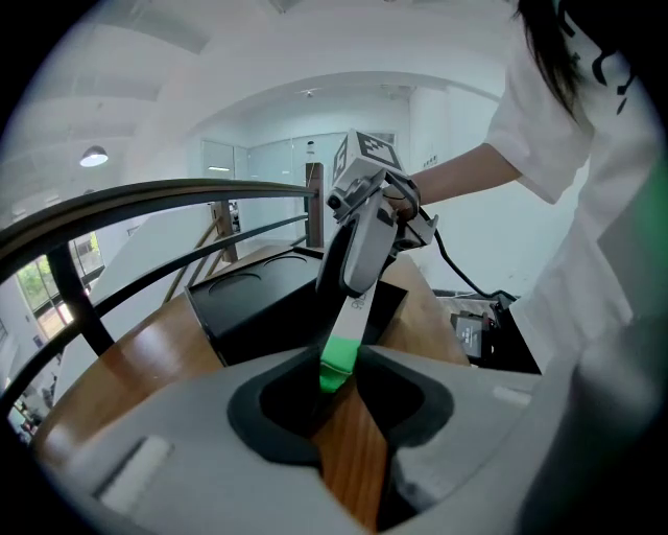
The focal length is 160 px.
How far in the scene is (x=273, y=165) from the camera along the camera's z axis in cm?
295.2

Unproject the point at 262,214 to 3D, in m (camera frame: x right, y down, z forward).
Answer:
(-1.669, -1.202, 3.251)

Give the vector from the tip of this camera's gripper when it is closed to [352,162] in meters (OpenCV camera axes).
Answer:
(0.007, -0.156, 0.025)

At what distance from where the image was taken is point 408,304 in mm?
294

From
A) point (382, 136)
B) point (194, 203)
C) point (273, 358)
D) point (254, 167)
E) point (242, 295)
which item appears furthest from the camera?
point (254, 167)

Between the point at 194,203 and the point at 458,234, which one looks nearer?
the point at 194,203

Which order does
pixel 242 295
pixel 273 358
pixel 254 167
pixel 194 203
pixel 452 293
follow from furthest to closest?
pixel 254 167 > pixel 452 293 > pixel 194 203 > pixel 242 295 > pixel 273 358

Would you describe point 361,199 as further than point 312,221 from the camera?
No

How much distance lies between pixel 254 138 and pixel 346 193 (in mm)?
4194

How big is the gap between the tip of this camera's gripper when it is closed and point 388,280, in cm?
29.7

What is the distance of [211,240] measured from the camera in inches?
70.05

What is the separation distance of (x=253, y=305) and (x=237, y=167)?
409.7 cm

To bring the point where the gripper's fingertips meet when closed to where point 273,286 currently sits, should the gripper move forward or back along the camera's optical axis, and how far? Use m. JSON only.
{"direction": "forward", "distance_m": 0.107}

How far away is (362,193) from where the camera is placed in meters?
0.157

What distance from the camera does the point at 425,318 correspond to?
256 mm

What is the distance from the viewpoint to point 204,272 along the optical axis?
1731 mm

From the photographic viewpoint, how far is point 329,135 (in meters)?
2.540

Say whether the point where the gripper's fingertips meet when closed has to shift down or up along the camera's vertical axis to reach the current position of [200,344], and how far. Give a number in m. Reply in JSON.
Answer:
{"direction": "down", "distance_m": 0.065}

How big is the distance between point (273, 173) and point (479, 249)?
3820 mm

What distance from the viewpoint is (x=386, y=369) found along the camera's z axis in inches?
2.86

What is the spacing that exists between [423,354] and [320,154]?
3.524m

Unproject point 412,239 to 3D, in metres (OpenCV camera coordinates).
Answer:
(0.091, -0.034, 0.177)

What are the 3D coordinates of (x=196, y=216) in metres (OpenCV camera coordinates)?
(-1.865, -0.685, 1.638)

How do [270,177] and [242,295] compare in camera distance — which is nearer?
[242,295]

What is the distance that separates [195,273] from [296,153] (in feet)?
9.413

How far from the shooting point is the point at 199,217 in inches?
65.92

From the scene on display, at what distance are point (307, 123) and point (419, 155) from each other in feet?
7.261
